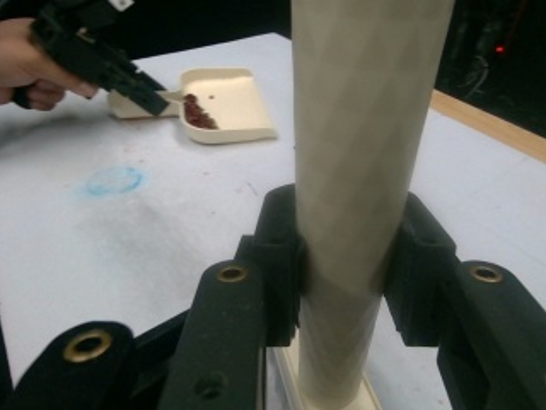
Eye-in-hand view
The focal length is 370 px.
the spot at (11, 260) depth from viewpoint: 0.297m
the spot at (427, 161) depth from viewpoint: 0.390m
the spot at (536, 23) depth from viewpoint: 1.508m
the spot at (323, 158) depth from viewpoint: 0.070m
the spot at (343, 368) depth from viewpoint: 0.110m
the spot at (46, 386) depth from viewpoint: 0.054m
